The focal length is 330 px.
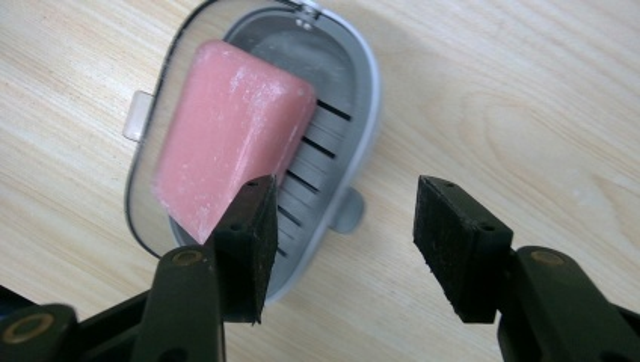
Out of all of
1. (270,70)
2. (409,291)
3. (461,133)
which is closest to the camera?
(270,70)

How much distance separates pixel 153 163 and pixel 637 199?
10.72 inches

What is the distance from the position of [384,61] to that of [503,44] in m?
0.059

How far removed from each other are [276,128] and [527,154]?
13.4cm

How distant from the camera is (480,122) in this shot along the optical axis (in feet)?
0.569

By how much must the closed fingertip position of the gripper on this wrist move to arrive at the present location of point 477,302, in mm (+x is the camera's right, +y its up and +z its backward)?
(28, -22, 37)

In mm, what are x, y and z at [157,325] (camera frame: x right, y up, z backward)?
(-25, -23, -51)

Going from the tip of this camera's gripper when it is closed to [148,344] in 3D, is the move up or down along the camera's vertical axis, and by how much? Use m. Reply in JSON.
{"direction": "down", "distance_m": 0.017}

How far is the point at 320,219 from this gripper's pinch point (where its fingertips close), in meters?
0.043

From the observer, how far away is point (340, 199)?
0.152m

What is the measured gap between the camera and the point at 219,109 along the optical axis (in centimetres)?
15.5

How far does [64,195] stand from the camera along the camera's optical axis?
0.204m

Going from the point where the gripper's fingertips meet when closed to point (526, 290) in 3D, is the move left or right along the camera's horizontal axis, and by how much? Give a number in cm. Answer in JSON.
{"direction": "right", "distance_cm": 3.0}

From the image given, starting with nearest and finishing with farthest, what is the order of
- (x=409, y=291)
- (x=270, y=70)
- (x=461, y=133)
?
(x=270, y=70), (x=461, y=133), (x=409, y=291)

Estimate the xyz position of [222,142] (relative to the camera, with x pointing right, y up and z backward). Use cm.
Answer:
(-4.6, 1.8, -15.6)

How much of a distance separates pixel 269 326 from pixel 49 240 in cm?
15.5

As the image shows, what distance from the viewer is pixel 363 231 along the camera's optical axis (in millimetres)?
194

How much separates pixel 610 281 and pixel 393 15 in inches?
7.65

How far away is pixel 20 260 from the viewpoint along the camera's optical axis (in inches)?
8.62

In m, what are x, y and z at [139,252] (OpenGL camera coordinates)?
(-0.116, -0.046, -0.210)

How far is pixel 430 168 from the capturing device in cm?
18.2

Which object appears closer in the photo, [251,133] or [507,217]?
[251,133]

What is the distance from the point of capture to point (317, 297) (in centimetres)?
20.7

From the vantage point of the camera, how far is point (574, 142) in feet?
0.565

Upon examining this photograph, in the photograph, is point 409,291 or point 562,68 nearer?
point 562,68

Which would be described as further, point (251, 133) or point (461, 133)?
point (461, 133)

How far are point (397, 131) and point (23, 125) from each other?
220 mm
